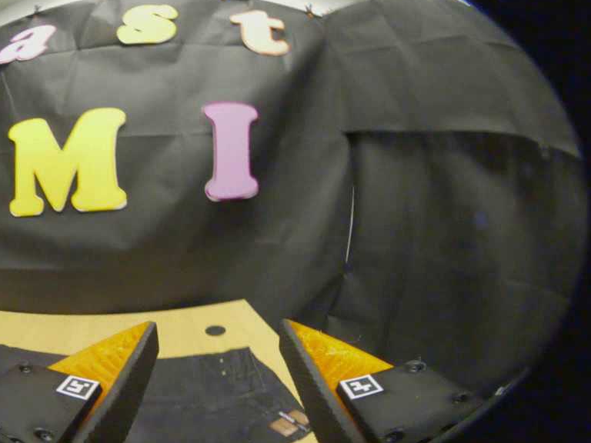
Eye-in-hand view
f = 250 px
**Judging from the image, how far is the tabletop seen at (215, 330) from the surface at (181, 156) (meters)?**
0.532 meters

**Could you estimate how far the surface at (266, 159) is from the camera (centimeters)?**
71.2 centimeters

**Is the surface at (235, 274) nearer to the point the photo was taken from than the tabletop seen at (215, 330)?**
Nope

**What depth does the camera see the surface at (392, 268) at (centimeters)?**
80.3 centimeters

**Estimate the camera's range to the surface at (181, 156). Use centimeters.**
56.4 centimeters

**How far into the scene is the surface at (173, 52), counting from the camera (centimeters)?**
52.4 centimeters

